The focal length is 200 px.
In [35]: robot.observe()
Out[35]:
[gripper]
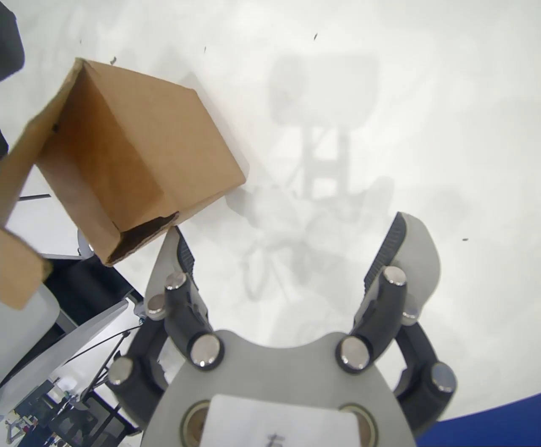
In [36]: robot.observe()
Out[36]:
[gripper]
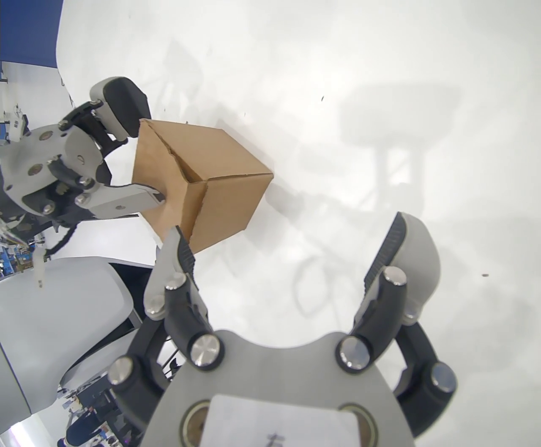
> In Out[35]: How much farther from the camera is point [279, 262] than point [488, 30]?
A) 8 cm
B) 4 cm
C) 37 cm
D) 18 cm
A) 8 cm
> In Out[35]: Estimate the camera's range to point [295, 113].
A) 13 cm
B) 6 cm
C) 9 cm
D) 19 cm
A) 13 cm
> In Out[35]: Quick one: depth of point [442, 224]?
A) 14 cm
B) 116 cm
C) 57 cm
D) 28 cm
A) 14 cm
